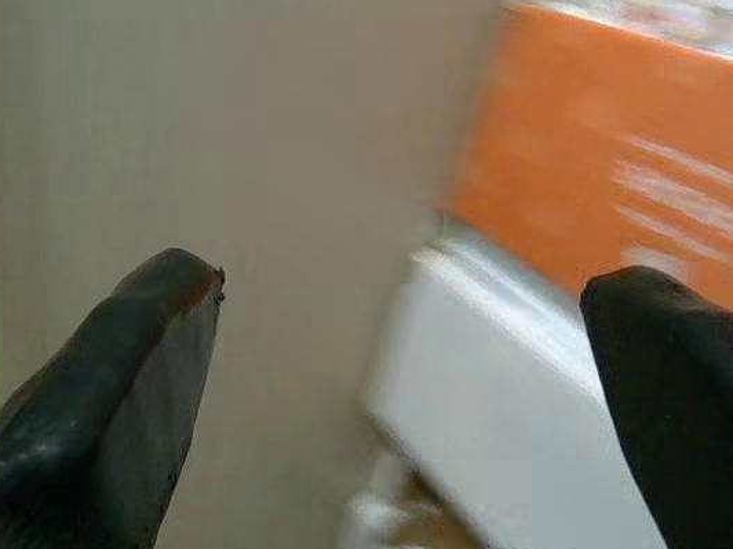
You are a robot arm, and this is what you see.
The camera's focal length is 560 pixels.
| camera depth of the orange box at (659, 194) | 271 millimeters |
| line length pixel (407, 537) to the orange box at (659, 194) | 342 millimeters |
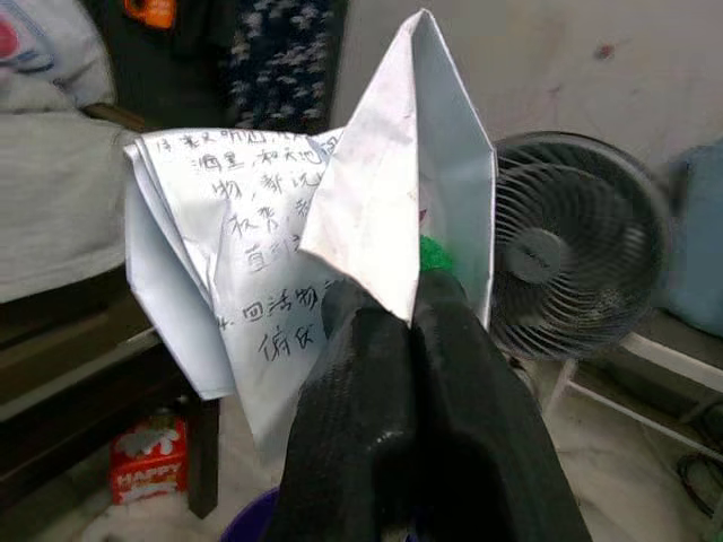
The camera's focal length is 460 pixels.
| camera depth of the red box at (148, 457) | 805 millimeters |
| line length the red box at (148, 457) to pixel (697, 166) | 1256 millimeters |
